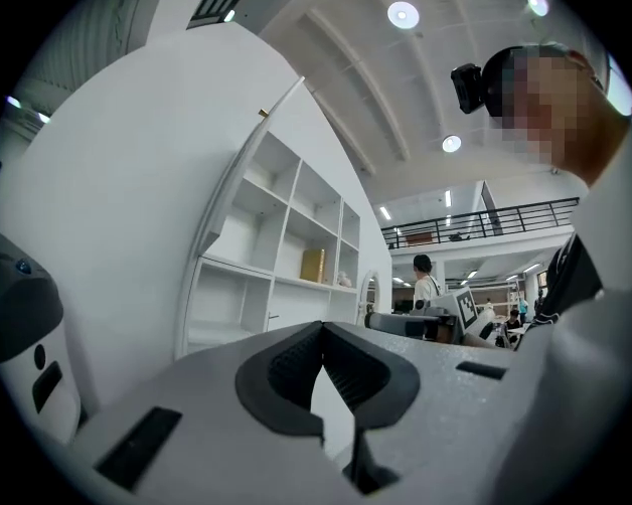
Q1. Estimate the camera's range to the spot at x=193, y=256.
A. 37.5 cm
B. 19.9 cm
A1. A. 37.5 cm

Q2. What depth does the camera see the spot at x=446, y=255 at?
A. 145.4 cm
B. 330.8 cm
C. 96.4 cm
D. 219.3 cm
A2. B. 330.8 cm

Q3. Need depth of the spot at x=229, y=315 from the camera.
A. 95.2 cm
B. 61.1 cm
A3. B. 61.1 cm

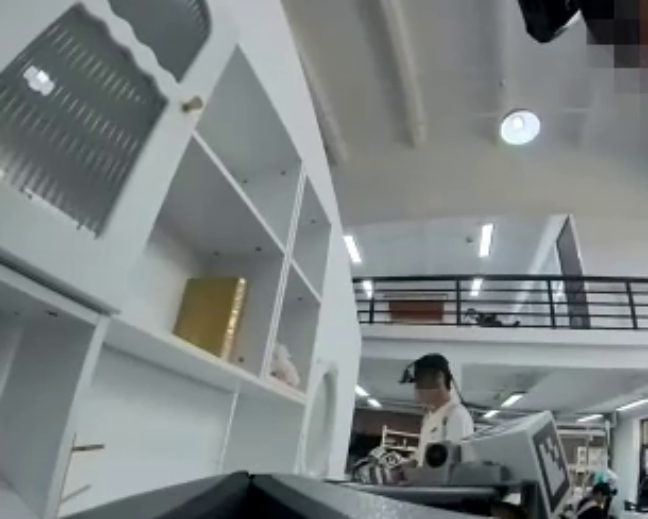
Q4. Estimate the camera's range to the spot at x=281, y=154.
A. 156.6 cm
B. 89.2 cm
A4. B. 89.2 cm

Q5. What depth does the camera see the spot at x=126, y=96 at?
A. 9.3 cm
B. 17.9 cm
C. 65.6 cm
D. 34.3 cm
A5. D. 34.3 cm

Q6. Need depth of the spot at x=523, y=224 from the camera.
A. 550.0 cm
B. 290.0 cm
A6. A. 550.0 cm

